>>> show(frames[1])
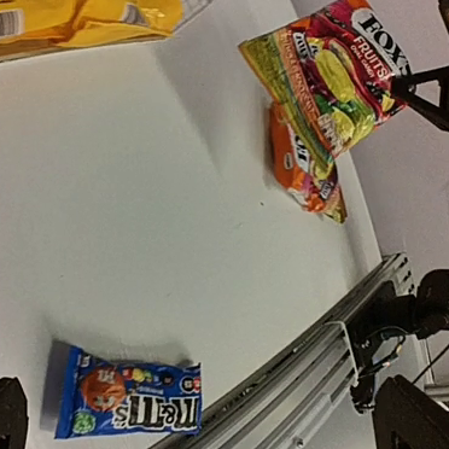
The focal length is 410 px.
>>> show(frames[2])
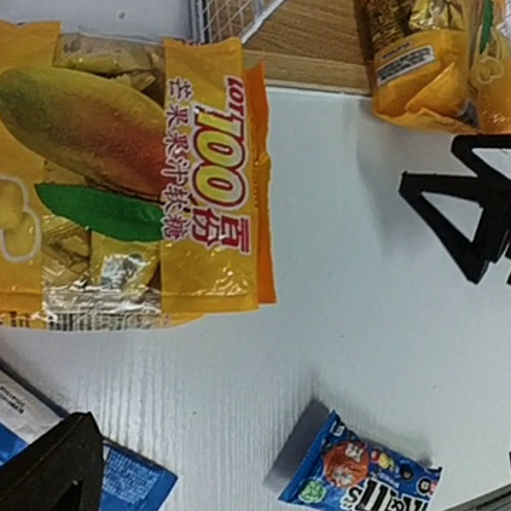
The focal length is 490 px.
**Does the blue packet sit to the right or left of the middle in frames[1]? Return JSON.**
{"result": "left"}

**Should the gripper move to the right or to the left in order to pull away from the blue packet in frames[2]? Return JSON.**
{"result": "left"}

